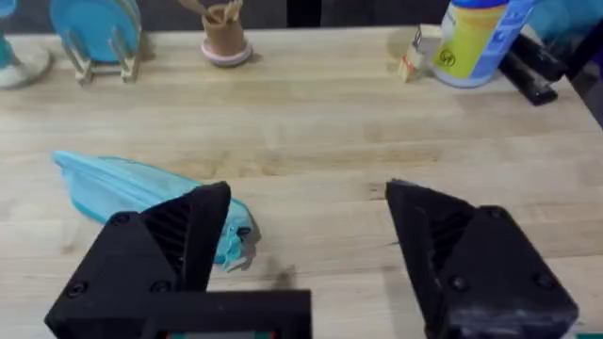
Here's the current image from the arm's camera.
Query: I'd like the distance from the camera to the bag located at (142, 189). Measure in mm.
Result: Roughly 339 mm
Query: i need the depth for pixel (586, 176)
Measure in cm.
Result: Roughly 47.8 cm
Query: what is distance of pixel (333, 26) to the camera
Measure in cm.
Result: Roughly 203.5 cm
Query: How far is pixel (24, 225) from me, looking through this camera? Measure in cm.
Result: Roughly 41.3 cm
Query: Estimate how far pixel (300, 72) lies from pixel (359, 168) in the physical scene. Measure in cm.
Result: Roughly 20.5 cm
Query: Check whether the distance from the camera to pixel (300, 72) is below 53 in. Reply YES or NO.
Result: YES
